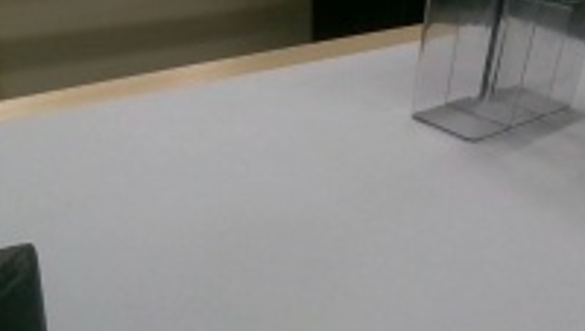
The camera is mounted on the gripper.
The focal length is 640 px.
Estimate how far from the lens the spot at (448,180) is. [cm] Reply in plain English. -> The spot at (448,180) sits about 38.1 centimeters away.
Would the container at (507,51) be farther from the viewpoint than the spot at (329,62)? Write 1 for yes and 0 for no. -> 0
The spot at (349,142) is how far from the camera in cm? Reply in plain English. -> Close to 42.5 centimeters.
Depth to the spot at (168,253), please. [cm] Reply in plain English. -> It's roughly 29.9 centimeters from the lens.
How much depth separates the spot at (77,238) from the spot at (92,24) in cm? Reply in plain English. -> It's 126.9 centimeters deeper.
Is the spot at (179,77) less than 100 centimeters away from where the picture was taken? Write 1 for yes and 0 for no. -> 1
Please compute the straight-line distance between the spot at (349,142) and the spot at (329,62). [cm] Reply in plain English. -> That's roughly 16.6 centimeters.
